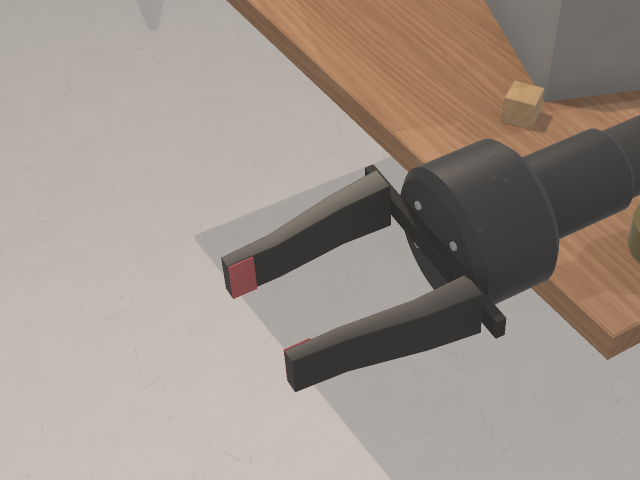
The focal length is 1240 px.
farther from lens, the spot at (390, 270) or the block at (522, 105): spot at (390, 270)
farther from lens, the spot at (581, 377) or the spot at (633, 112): spot at (581, 377)
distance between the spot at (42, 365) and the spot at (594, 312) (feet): 3.3
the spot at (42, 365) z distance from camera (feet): 5.8
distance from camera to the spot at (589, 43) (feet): 3.9
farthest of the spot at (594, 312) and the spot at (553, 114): spot at (553, 114)
